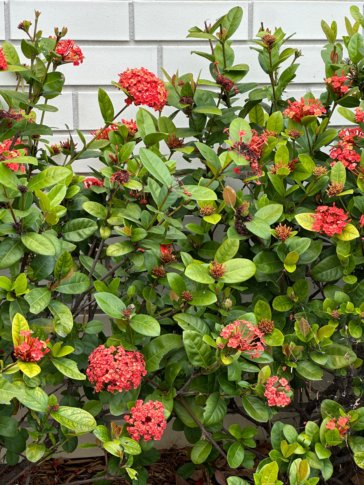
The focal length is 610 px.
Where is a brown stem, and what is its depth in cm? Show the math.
Position in the image: (203, 428)
Edge pixels: (178, 397), (226, 459)
Apparent size = sqrt((226 - 178)**2 + (459 - 397)**2) = 78 px
Actual size ~ 12.9 cm
Distance = focal length * actual size / apparent size = 610 * 12.9 / 78 = 100.9 cm
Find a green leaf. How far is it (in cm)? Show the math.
Position in the image: (75, 419)
Edge pixels: (53, 411), (95, 427)
Apparent size = sqrt((95 - 53)**2 + (427 - 411)**2) = 45 px
Actual size ~ 6.6 cm
Distance = focal length * actual size / apparent size = 610 * 6.6 / 45 = 89.5 cm
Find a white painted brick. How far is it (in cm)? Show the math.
Position in the image: (199, 62)
Edge pixels: (163, 58), (267, 75)
Apparent size = sqrt((267 - 163)**2 + (75 - 58)**2) = 105 px
Actual size ~ 23.6 cm
Distance = focal length * actual size / apparent size = 610 * 23.6 / 105 = 137.1 cm
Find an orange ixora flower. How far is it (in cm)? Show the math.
Position in the image: (143, 88)
Edge pixels: (121, 73), (165, 103)
Apparent size = sqrt((165 - 121)**2 + (103 - 73)**2) = 53 px
Actual size ~ 9.6 cm
Distance = focal length * actual size / apparent size = 610 * 9.6 / 53 = 110.5 cm
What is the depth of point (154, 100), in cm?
111.8
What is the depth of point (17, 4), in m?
1.29
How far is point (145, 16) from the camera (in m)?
1.34
